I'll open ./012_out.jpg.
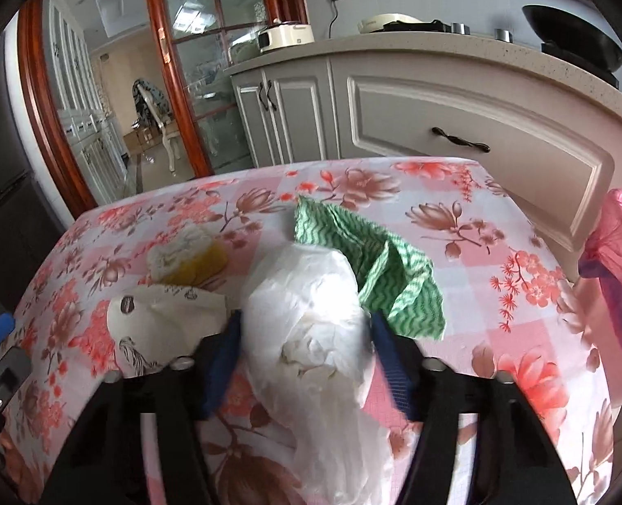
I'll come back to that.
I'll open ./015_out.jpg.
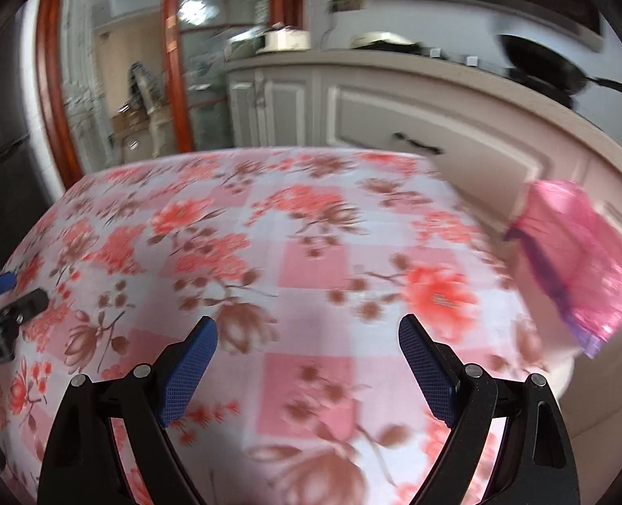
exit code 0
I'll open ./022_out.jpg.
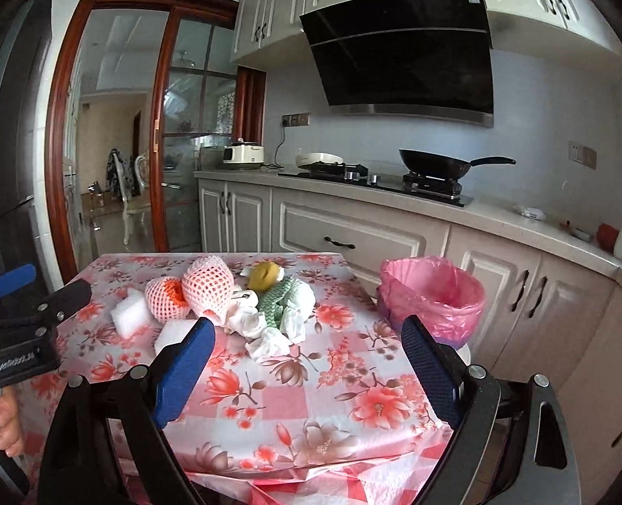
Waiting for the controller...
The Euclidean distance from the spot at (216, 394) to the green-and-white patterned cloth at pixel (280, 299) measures 18.6 cm.
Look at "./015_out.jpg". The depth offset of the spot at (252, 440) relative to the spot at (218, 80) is -110.1 cm.
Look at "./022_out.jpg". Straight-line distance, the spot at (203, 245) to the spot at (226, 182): 58.5 cm.
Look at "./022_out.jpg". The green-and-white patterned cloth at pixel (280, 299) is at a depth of 41.0 cm.
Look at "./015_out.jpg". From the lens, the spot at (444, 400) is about 6.8 cm away.
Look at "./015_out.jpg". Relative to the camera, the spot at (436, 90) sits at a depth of 41.1 cm.
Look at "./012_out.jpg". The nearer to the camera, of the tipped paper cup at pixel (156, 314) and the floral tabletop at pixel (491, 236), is the tipped paper cup.
